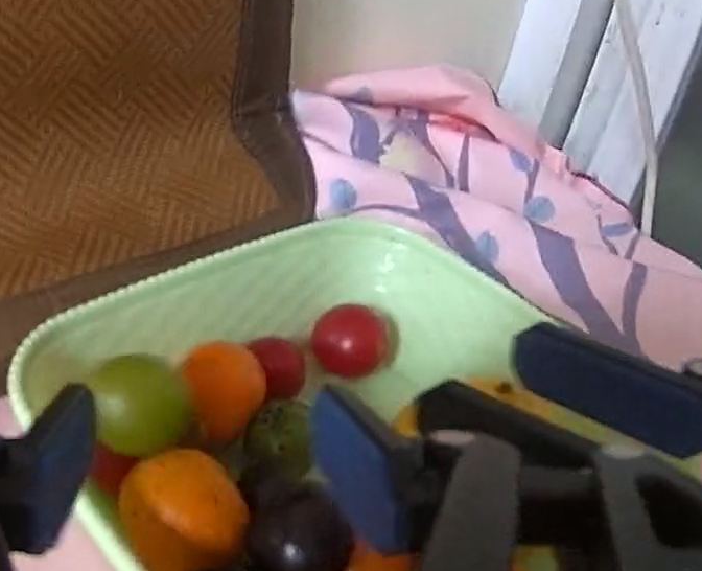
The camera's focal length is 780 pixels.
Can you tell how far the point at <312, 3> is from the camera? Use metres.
0.402
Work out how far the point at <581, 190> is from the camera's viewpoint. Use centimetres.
52.2
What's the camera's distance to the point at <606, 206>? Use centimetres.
51.7
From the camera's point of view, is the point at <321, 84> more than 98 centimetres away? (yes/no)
No
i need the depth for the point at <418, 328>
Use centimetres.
31.0
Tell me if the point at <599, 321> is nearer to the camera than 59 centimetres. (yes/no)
Yes
